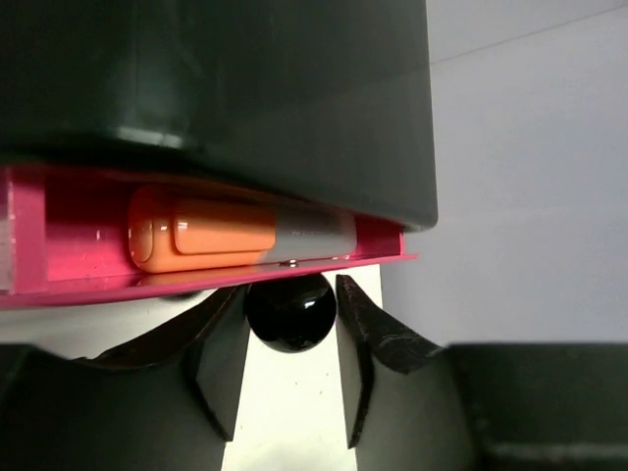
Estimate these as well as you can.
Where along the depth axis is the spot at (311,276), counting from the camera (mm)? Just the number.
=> 135
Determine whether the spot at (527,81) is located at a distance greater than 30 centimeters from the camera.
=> Yep
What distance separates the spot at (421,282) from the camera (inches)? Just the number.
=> 23.9
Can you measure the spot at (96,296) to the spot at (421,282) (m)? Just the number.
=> 0.582
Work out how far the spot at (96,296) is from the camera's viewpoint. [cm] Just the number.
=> 7.2
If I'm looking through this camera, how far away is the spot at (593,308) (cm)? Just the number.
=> 48.7
